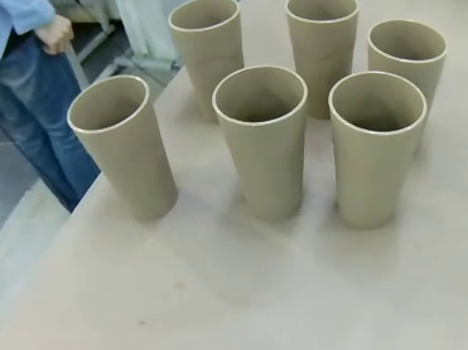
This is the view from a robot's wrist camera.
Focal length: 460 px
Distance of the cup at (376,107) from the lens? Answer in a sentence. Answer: The cup at (376,107) sits about 43.2 cm away.
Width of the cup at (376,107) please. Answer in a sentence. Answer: My estimate is 7.4 cm.
